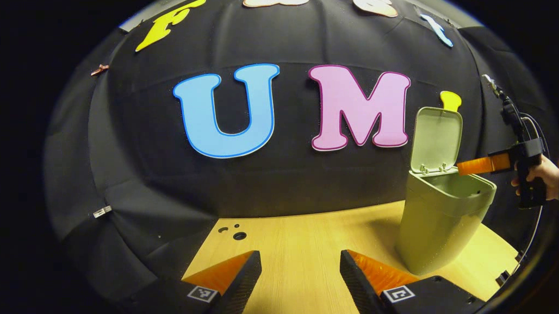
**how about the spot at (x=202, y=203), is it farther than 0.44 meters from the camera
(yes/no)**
yes

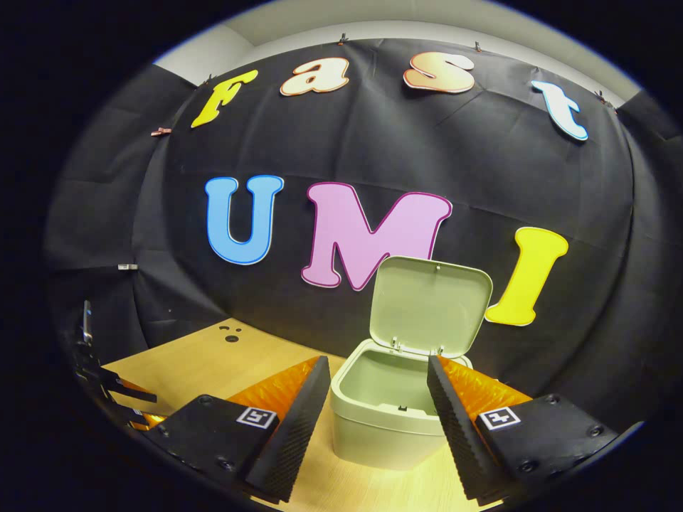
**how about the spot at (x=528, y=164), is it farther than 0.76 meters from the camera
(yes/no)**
no

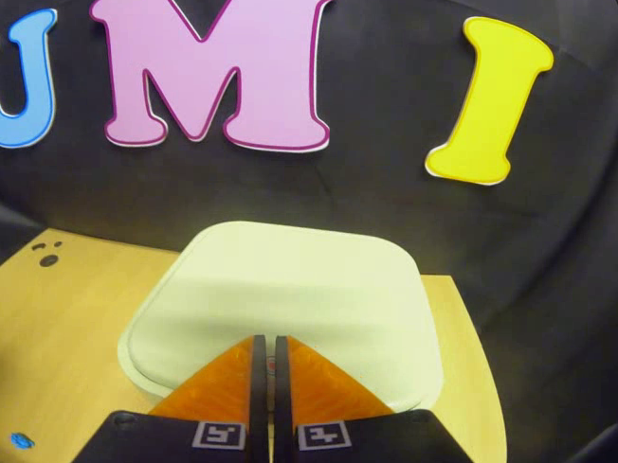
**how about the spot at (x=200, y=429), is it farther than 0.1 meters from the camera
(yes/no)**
no

